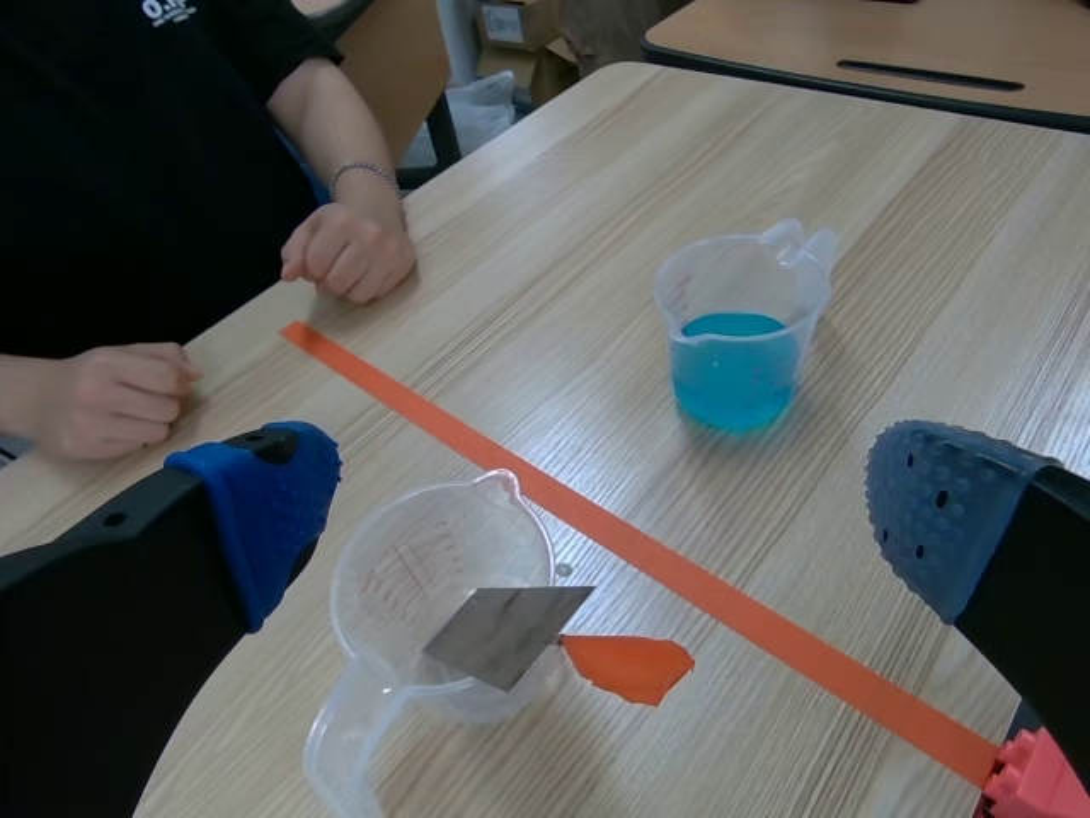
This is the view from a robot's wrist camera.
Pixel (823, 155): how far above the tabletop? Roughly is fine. 0mm.
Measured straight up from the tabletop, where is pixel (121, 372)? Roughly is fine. 60mm.
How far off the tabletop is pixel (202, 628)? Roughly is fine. 252mm.
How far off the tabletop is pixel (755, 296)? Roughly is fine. 44mm.
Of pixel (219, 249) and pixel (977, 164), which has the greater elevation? Pixel (219, 249).
